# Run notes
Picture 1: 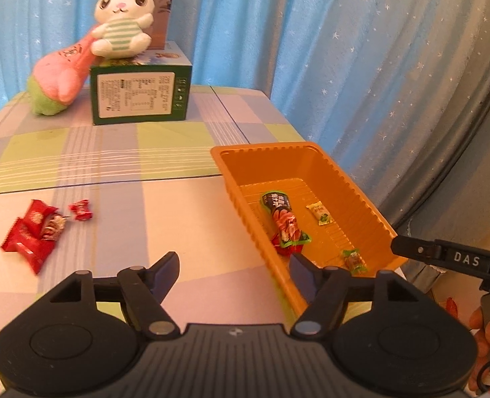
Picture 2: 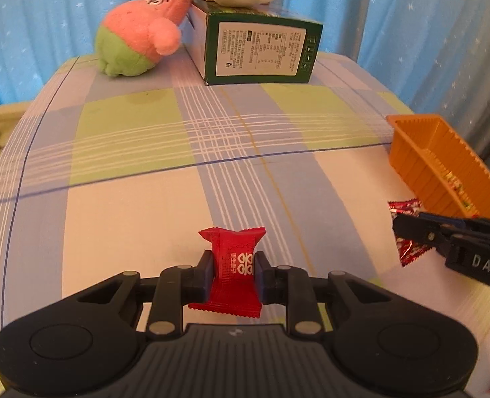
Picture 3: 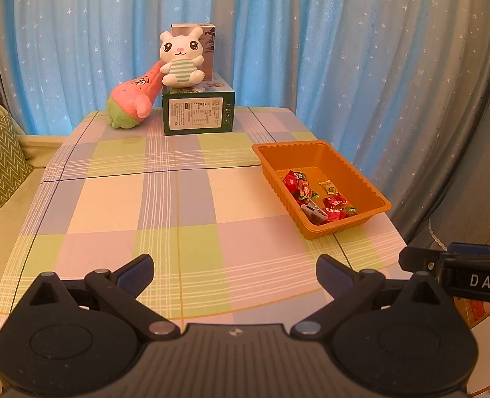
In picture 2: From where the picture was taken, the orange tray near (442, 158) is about 35.7 centimetres away.
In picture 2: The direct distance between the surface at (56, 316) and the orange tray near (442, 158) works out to 53.8 centimetres.
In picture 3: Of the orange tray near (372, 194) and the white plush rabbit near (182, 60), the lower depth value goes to the orange tray.
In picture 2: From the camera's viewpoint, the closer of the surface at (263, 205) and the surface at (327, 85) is the surface at (263, 205).
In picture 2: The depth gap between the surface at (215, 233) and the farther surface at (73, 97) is 16.4 centimetres.
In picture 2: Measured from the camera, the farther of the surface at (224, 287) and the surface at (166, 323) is the surface at (224, 287).
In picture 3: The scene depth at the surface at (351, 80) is 86.5 centimetres.
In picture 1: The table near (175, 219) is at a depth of 33.1 centimetres.
